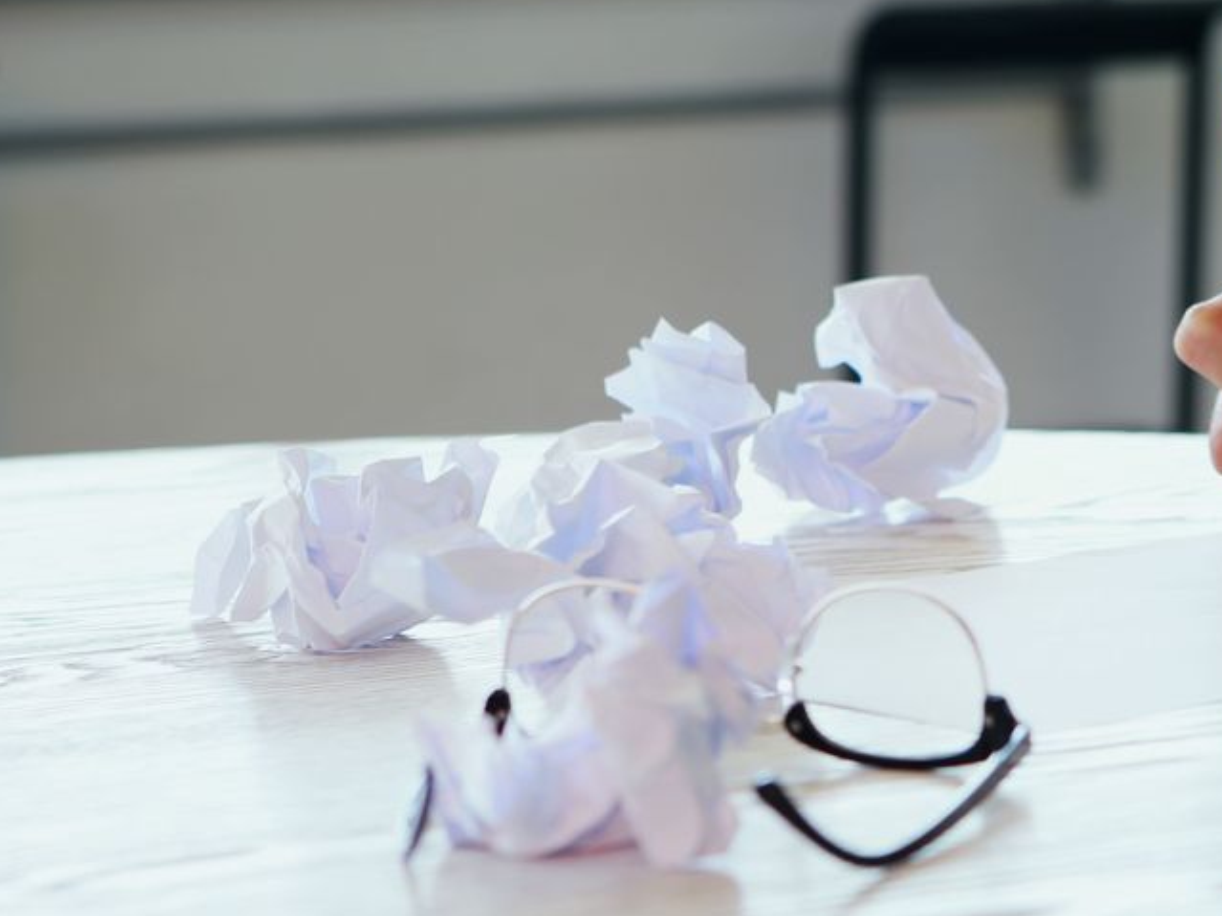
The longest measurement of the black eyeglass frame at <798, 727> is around 13.9cm.
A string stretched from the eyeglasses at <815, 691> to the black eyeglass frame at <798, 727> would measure 4.8cm.
